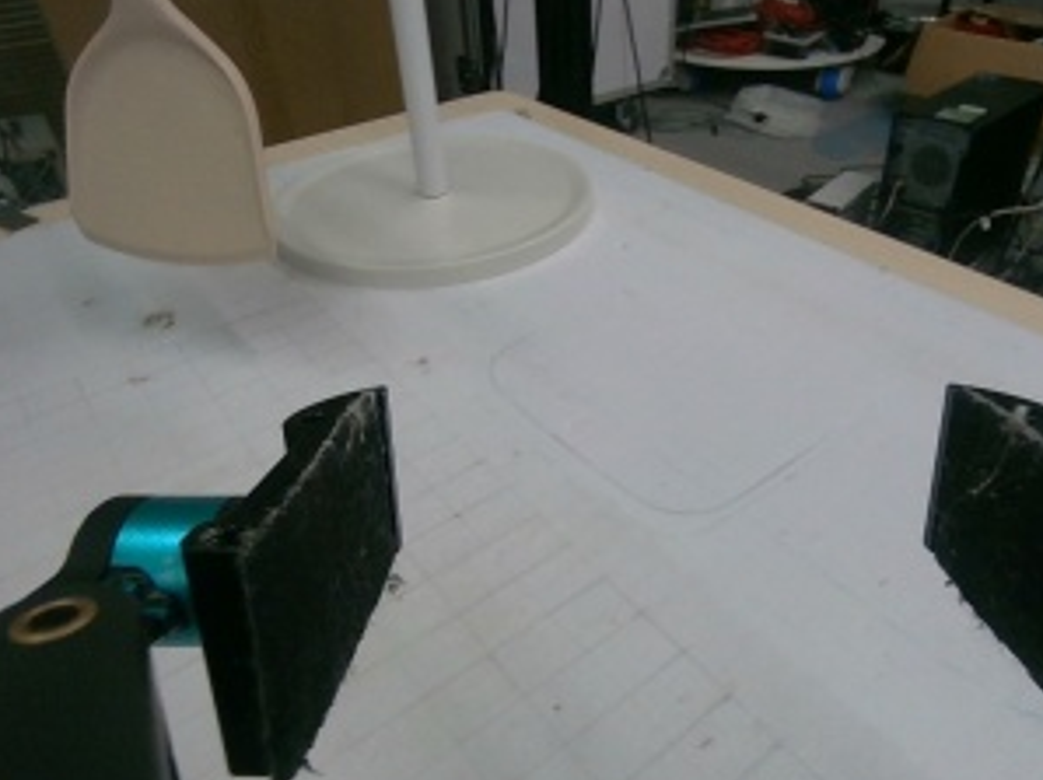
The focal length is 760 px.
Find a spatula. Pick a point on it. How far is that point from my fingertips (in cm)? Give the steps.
Where the fingertips would meet: at (644, 449), depth ≈ 11.2 cm
Spatula: at (169, 197), depth ≈ 32.5 cm
Ahead = object depth - fingertip depth = 32.5 - 11.2 = 21.3 cm
Right of the fingertips ≈ -18.7 cm
Down from the fingertips ≈ -9.6 cm
Distance = sqrt(ahead^2 + right^2 + down^2) = sqrt(21.3^2 + (-18.7)^2 + (-9.6)^2) = 29.9 cm
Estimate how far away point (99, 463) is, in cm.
31.8
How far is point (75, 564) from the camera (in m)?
0.07
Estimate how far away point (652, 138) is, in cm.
247.4
